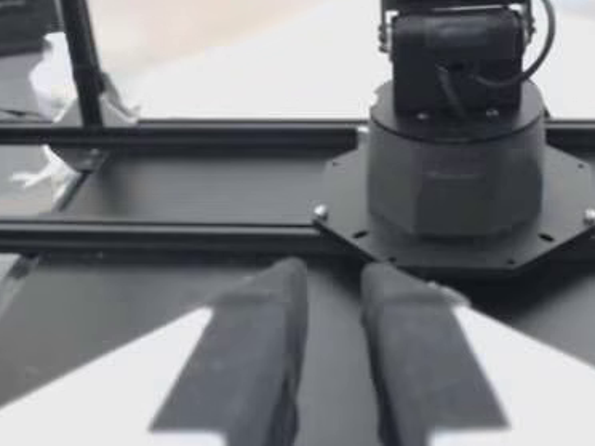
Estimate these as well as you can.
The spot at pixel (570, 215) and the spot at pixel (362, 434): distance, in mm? approx 236 mm
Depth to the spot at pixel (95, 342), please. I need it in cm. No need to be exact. I'd say 66 cm.
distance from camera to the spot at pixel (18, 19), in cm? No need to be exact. I'd say 307 cm.
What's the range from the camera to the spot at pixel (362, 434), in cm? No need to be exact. The camera is 58 cm from the spot at pixel (362, 434).
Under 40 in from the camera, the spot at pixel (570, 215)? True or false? true
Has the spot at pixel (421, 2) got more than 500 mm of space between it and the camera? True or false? true
